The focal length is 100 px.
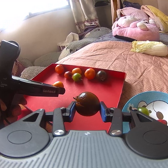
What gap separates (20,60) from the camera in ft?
2.937

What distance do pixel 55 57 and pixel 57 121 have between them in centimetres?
117.7

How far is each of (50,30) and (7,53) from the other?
138.5 cm

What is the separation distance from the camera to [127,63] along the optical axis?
38.2cm

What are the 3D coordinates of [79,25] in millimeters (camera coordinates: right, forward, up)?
(-93, 1442, 1013)

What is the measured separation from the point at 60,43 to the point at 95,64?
3.807ft

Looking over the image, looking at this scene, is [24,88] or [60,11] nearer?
[24,88]

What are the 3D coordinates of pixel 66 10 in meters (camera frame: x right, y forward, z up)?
(-0.308, 1.245, 1.204)

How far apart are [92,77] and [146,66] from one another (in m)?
0.239

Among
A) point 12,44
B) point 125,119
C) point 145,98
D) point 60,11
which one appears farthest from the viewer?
point 60,11

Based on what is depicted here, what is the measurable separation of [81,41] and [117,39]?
43.9 cm

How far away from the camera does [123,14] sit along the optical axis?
945 millimetres

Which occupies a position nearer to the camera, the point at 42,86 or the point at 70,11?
the point at 42,86

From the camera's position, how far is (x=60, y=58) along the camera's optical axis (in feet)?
3.532

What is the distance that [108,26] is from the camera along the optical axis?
1793mm

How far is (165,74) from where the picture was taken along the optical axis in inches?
10.71

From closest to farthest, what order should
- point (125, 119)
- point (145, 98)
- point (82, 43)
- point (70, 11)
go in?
point (125, 119)
point (145, 98)
point (82, 43)
point (70, 11)

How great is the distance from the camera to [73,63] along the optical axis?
1.502 feet

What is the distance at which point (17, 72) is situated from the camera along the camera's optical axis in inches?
31.02

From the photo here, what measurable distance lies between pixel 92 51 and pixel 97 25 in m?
1.092

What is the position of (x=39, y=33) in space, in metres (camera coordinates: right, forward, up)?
(-0.631, 1.101, 0.694)

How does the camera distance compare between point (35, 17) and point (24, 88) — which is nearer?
point (24, 88)

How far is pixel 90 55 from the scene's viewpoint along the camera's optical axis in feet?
1.600
